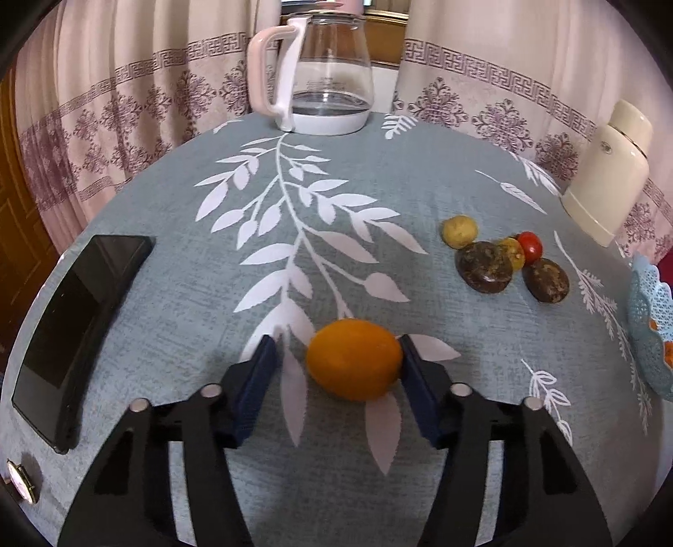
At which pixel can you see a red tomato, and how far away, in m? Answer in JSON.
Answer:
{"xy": [530, 246], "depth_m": 0.174}

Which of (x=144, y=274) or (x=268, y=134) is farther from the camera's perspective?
(x=268, y=134)

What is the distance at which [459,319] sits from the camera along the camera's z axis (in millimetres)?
145

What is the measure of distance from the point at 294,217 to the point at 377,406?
143mm

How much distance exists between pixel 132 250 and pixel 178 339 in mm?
85

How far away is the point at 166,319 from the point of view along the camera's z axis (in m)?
0.125

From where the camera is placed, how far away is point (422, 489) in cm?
8.2

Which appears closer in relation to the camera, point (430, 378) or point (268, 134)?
point (430, 378)

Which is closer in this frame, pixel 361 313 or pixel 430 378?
pixel 430 378

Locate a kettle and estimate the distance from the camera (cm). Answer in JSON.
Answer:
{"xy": [324, 80], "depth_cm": 28.2}

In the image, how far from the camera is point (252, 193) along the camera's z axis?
0.207 metres

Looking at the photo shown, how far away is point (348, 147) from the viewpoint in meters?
0.286

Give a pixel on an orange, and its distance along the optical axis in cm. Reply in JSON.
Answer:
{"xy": [354, 359], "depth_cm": 9.6}

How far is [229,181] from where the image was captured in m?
0.215

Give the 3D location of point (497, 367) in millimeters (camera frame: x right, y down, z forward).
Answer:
(97, 55, 125)

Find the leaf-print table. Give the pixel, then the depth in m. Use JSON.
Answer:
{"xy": [177, 320], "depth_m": 0.126}

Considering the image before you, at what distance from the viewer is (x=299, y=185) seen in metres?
0.221

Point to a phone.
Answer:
[80, 320]

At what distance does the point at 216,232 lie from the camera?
17.4 cm

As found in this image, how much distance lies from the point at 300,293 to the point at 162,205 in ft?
0.518

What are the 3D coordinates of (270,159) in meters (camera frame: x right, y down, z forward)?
(-0.067, -0.123, 0.249)

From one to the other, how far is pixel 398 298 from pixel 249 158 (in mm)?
213

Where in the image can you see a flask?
(610, 177)
